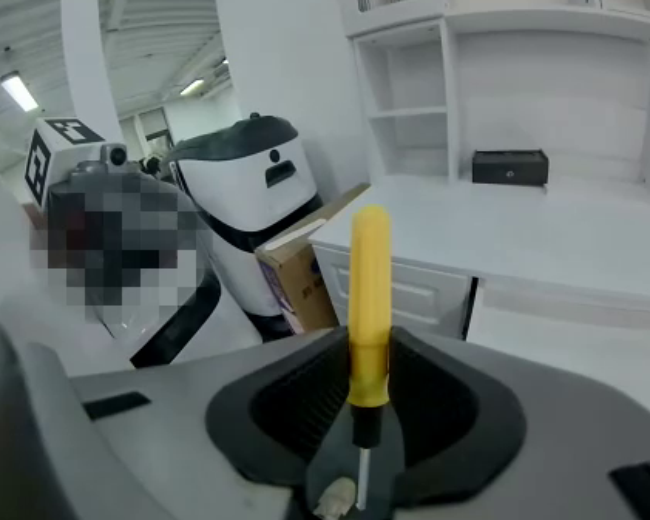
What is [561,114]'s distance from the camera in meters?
0.42

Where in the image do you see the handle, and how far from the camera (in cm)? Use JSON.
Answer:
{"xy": [368, 286], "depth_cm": 10.7}

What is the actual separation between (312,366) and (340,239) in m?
0.49

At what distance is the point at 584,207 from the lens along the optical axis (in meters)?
0.37

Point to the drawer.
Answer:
[602,349]

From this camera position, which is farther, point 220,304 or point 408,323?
point 220,304

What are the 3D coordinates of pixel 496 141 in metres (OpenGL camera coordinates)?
(0.598, 0.411, -0.611)

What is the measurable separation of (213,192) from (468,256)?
0.88 m

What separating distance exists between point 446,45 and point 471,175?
0.45 meters

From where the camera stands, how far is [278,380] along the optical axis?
0.07 metres

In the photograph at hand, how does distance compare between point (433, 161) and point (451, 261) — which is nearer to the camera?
point (451, 261)

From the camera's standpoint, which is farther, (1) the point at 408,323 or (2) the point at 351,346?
(1) the point at 408,323

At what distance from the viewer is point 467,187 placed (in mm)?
619

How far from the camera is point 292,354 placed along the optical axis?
0.295 ft

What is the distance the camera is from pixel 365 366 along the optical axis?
107mm

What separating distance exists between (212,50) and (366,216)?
462.8 cm

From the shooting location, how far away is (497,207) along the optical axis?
1.613 feet

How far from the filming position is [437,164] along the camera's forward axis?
2.588 ft

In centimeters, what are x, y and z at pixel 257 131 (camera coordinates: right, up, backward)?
(-27.9, 48.1, -81.8)
